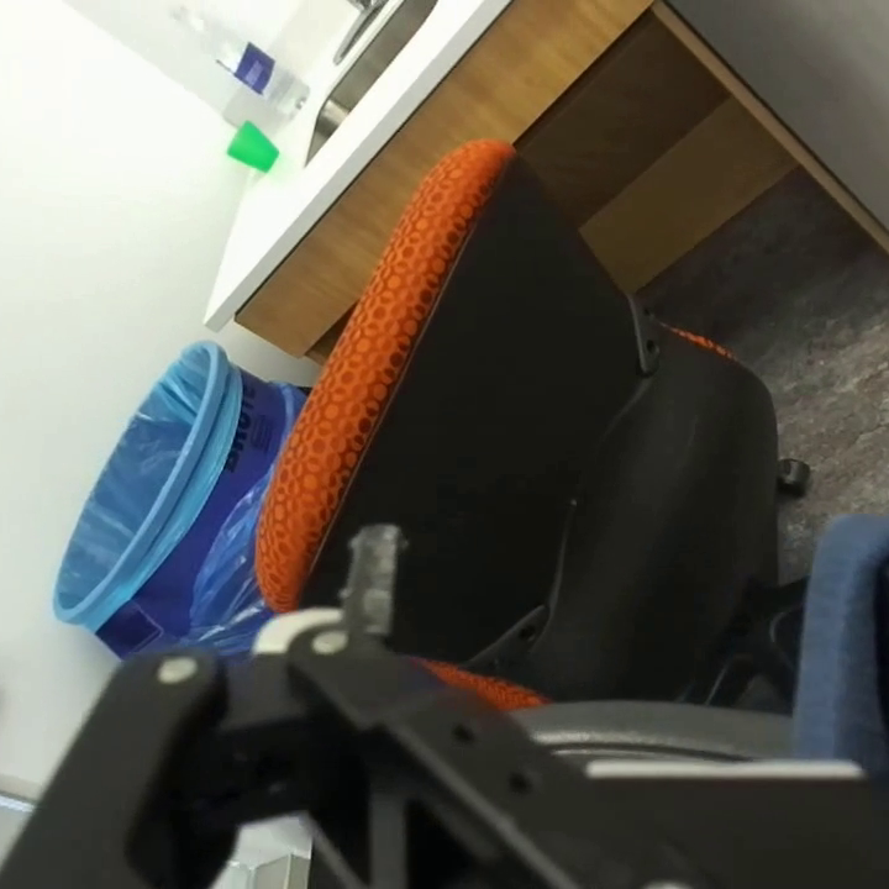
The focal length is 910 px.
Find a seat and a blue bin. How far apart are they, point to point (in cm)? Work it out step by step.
Seat: pixel (538, 427), depth ~ 81.1 cm
Blue bin: pixel (209, 427), depth ~ 138.0 cm
Offset in the image plane ~ 44.0 cm
Depth offset = 138.0 - 81.1 = 56.9 cm
Straight-line distance = sqrt(offset in the image plane**2 + depth offset**2) = sqrt(44.0**2 + 56.9**2) = 71.9 cm
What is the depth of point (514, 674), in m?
0.90
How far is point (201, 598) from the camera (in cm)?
136.8
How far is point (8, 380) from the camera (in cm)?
156.6
